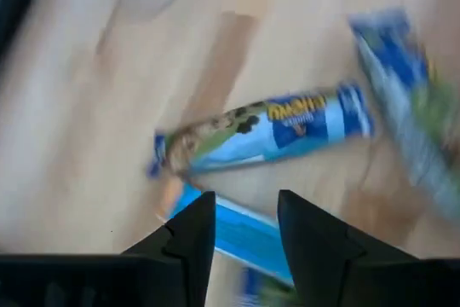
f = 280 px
Cropping slivers off the image's lower edge, which object is lost sooner, the printed bar near column 264, row 131 or the light-blue bar near column 243, row 243?
Answer: the light-blue bar
Counting pixel rows from the top of the image, which of the printed bar near column 264, row 131 or the light-blue bar near column 243, row 243 has the higher row index?
Answer: the light-blue bar
